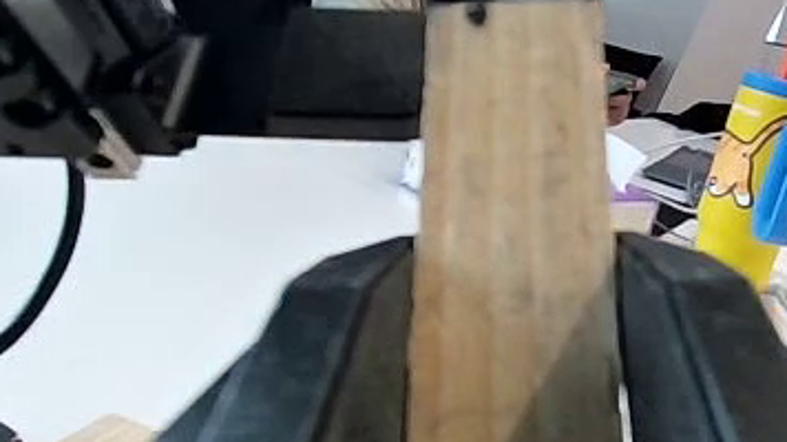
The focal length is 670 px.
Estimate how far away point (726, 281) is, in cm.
7.8
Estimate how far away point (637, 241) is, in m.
0.10
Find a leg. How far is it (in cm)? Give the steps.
Location: (507, 337)
Opposite edges: (413, 313), (614, 306)
Size in the image = √((614 - 413)² + (313 - 306)²) = 201 px
Actual size ≈ 2.8 cm
Depth = focal length × actual size / size in the image = 670 × 2.8 / 201 = 9.3 cm
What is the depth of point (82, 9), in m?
0.11
